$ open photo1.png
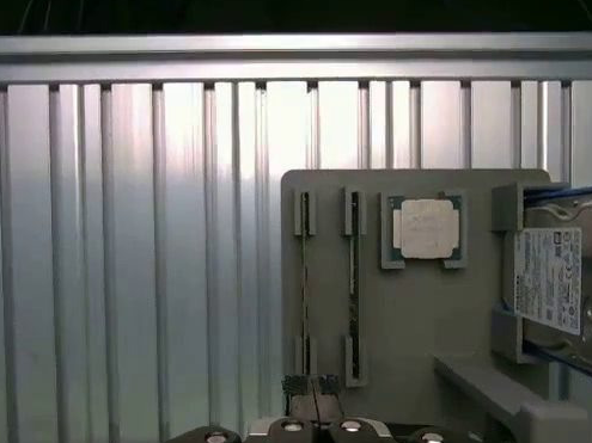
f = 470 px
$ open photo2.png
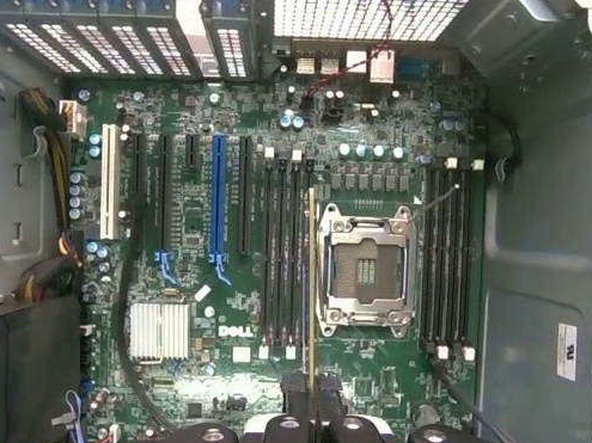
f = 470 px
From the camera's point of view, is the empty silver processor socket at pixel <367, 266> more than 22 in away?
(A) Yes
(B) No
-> (B) No
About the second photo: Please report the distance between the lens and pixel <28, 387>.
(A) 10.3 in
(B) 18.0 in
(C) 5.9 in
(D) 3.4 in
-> (A) 10.3 in
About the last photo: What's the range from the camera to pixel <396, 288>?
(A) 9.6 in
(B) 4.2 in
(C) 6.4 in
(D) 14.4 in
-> (D) 14.4 in
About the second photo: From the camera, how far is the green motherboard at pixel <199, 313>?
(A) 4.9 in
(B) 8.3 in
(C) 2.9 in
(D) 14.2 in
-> (D) 14.2 in
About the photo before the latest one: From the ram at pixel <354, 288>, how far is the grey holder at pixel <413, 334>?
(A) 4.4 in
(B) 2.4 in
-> (B) 2.4 in
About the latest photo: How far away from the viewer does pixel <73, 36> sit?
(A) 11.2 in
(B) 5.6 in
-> (A) 11.2 in
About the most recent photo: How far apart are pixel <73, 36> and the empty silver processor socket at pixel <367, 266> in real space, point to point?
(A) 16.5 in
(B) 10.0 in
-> (B) 10.0 in
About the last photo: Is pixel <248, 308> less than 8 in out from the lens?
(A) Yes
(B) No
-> (B) No
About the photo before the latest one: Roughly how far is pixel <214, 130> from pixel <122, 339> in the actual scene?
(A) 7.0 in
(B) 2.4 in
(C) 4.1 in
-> (A) 7.0 in
